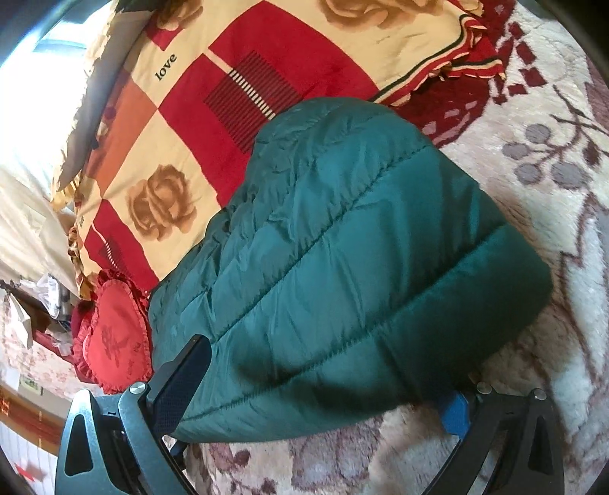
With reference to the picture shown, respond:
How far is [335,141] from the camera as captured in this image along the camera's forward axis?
11.0cm

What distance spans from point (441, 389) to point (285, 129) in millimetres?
197

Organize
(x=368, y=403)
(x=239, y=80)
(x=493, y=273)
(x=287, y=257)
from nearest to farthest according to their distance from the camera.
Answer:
(x=493, y=273)
(x=368, y=403)
(x=287, y=257)
(x=239, y=80)

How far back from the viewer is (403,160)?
7.9 cm

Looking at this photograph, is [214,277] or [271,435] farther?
[214,277]

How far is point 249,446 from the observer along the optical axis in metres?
0.163

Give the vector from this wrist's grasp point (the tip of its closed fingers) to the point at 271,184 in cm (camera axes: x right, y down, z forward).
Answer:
(-2.4, -9.3, 1.7)

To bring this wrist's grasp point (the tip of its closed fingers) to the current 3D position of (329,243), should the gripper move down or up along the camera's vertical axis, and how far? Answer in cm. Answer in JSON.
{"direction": "up", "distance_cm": 4.7}

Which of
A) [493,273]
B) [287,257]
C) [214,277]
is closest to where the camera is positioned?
[493,273]

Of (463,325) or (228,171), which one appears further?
(228,171)

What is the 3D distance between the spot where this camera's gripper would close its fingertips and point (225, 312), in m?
0.052

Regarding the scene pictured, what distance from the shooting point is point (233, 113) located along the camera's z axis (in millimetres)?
280

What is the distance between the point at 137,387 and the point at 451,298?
0.380ft

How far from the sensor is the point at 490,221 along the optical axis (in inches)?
2.30

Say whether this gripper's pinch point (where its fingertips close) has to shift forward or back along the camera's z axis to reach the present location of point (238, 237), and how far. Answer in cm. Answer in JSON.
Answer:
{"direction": "forward", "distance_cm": 2.7}

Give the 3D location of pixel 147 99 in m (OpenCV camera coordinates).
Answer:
(-0.293, -0.314, 0.269)

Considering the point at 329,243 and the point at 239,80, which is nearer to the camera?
the point at 329,243

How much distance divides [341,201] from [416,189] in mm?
32

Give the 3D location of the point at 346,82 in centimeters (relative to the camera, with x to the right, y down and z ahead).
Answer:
(4.9, -23.3, 22.1)

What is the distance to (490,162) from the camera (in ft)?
0.368

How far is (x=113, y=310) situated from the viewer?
0.508 m

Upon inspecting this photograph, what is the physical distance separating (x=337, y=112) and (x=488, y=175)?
0.355ft

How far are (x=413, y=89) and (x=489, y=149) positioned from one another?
144mm

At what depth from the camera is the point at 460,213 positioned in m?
0.063

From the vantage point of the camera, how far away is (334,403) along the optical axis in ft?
0.280

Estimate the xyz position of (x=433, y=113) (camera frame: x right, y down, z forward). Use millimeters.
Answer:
(140, -174, 190)

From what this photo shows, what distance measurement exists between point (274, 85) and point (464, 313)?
0.341m
